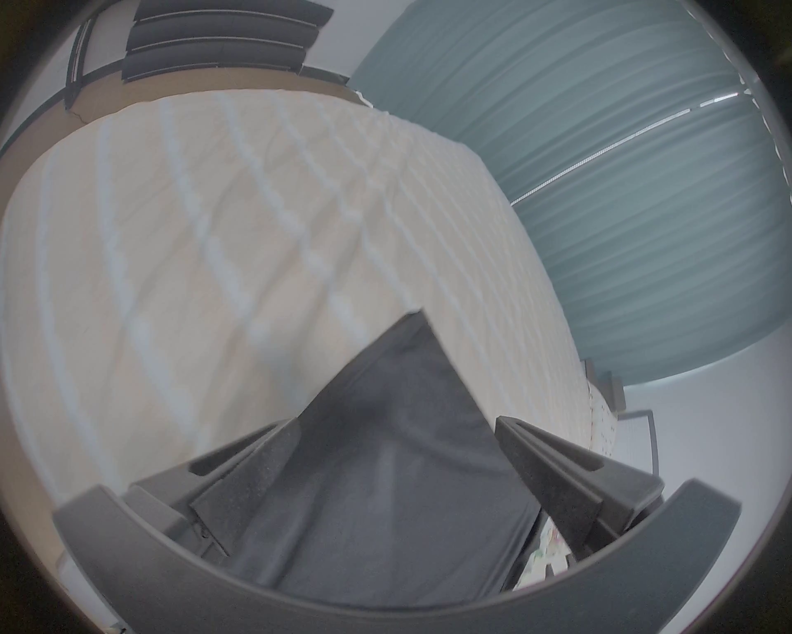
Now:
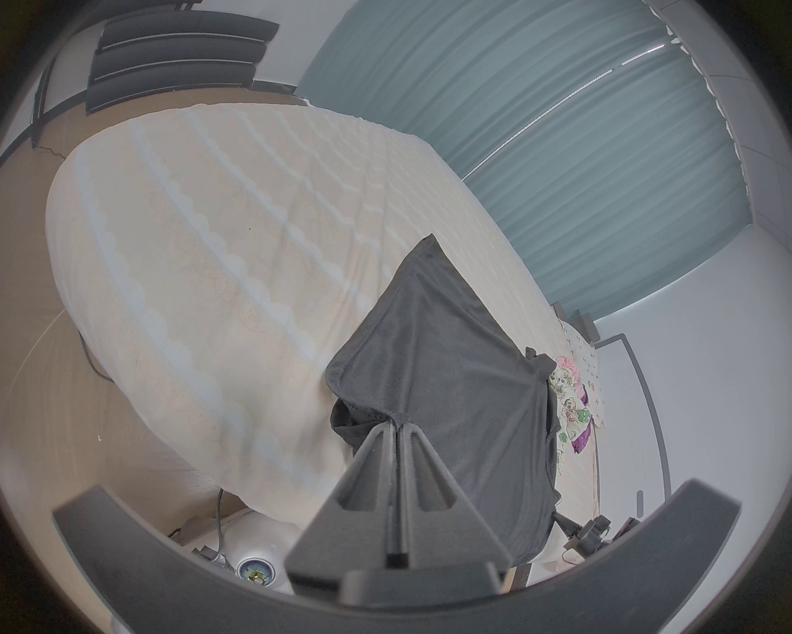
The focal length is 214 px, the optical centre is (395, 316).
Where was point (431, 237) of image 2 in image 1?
[419, 314]
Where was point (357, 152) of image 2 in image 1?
[348, 157]
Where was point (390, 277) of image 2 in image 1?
[298, 408]
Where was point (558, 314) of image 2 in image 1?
[588, 373]
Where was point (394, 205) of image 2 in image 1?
[376, 248]
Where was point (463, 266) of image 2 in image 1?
[474, 348]
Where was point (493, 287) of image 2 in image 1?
[513, 369]
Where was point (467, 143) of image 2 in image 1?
[525, 163]
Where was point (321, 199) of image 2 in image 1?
[216, 253]
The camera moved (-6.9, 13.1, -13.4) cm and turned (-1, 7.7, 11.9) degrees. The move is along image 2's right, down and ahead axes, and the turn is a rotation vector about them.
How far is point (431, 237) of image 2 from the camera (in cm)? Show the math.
Same point in image 1: (419, 314)
Lens distortion: small
Corrected for the turn = (419, 314) rotated by (1, -7.7, -11.9) degrees = (389, 308)
Disparity in y = 308 − 237 = 71 px
Pixels from centre = 308 − 316 = -8 px
Depth = (focal length × move down − pixels from centre × move ahead) / disparity = (214 × 13.1 − (-8) × (-13.4)) / 71 = (2803.4 − 107.2) / 71 = 2696.2 / 71 = 38.0 cm
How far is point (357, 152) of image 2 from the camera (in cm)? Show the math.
Same point in image 1: (348, 157)
Lens distortion: too large to triangulate
Depth by eye ≈ 38.0 cm
